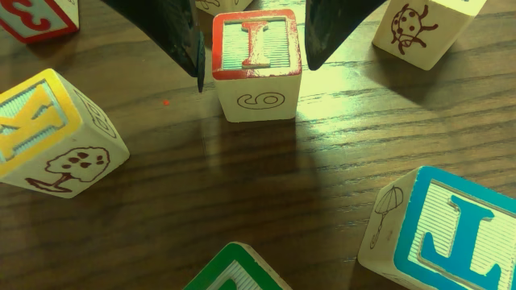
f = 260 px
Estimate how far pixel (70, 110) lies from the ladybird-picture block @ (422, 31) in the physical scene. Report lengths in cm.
13.4 cm
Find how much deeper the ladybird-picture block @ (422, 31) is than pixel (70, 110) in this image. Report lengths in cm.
2.1 cm
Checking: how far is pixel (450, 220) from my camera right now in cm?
6.7 cm
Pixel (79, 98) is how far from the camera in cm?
9.6 cm
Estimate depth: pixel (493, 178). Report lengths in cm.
10.0 cm
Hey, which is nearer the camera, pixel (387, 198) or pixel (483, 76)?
Pixel (387, 198)
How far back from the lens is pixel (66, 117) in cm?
8.3 cm
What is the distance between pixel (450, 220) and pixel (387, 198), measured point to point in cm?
2.1 cm
